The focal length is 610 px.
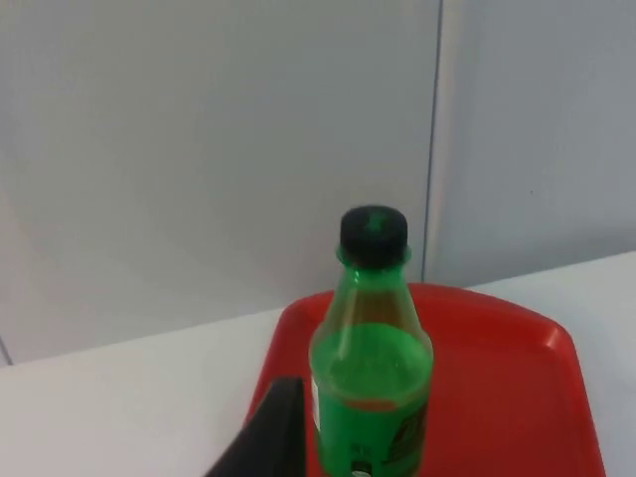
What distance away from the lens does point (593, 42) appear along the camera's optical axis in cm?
52.6

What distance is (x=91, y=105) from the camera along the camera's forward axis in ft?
1.422

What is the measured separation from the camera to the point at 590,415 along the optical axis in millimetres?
464

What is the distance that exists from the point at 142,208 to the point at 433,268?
11.60 inches

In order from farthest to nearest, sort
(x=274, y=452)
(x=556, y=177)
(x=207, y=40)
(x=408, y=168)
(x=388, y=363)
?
(x=556, y=177) → (x=408, y=168) → (x=207, y=40) → (x=388, y=363) → (x=274, y=452)

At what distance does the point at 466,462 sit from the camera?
442 mm

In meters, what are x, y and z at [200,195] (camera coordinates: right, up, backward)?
(-0.099, 0.045, -0.498)

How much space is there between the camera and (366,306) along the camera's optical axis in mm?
274

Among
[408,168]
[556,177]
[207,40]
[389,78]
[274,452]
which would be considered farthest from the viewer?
[556,177]

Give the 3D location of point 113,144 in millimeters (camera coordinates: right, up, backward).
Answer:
(-154, 78, -454)

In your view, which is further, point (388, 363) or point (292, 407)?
point (388, 363)

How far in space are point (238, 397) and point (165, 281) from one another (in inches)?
4.77

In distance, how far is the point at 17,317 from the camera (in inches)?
20.11

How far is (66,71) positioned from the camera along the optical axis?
1.363 ft

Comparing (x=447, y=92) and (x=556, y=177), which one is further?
(x=556, y=177)

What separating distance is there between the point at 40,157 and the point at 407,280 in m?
0.355

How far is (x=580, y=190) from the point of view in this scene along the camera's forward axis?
62.3cm

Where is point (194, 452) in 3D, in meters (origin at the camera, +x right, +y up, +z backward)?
(-0.095, -0.151, -0.456)

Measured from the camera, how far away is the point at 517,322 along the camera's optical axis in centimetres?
53.2

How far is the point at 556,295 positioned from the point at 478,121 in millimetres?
190

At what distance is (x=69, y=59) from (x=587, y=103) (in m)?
0.439

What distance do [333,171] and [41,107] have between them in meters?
0.228
